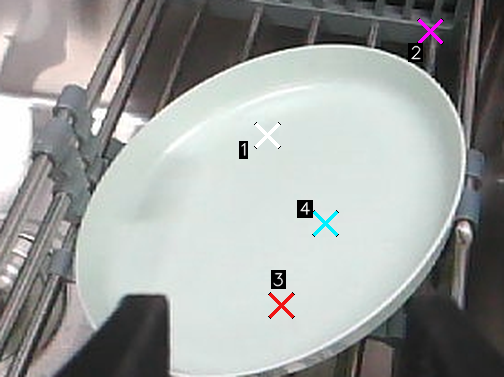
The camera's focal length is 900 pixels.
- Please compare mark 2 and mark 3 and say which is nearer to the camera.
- Mark 3 is the nearer one.
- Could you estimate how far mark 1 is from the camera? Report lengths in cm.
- Depth: 41.2 centimetres.
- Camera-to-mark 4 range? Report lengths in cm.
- About 36.5 centimetres.
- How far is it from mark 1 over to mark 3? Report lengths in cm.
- Best guess: 9.8 centimetres.
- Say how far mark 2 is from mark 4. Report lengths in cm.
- Approximately 15.7 centimetres.
